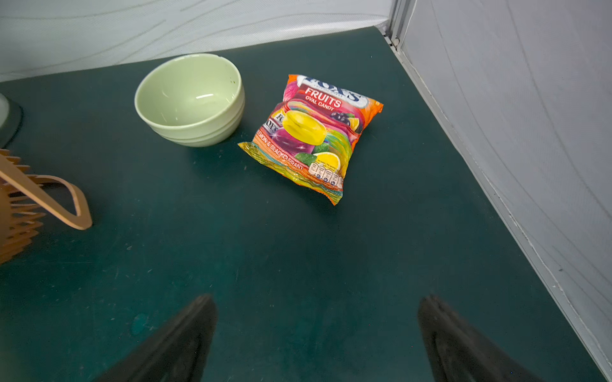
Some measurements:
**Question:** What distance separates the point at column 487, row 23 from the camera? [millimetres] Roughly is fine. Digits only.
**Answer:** 273

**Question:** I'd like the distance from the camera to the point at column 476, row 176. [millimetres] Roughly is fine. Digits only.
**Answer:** 277

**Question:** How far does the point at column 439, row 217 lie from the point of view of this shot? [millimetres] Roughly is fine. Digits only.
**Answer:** 249

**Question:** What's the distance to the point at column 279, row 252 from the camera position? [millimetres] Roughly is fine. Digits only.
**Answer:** 230

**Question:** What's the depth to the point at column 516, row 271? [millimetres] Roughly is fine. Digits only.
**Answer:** 223

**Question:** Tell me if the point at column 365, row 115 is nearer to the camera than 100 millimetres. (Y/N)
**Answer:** N.

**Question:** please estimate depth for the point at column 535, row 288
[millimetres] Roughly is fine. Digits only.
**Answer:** 216

